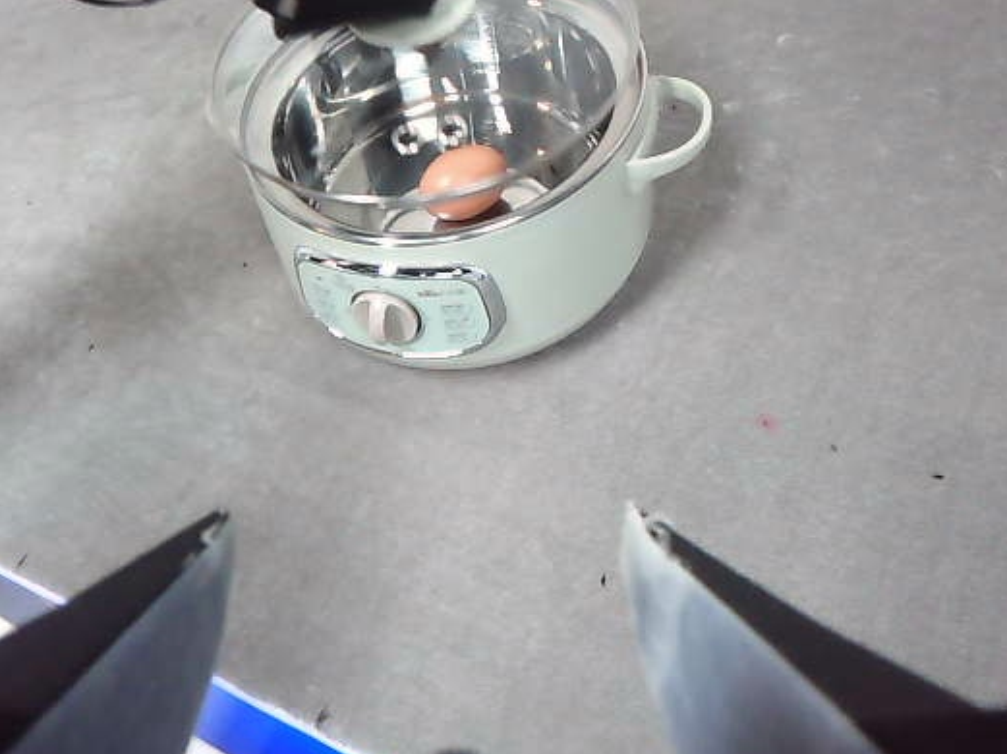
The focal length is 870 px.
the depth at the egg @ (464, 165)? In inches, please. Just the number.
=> 21.2
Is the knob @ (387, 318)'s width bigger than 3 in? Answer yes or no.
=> No
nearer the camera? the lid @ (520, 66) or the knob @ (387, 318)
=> knob
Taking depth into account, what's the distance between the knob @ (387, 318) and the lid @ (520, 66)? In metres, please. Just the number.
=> 0.197
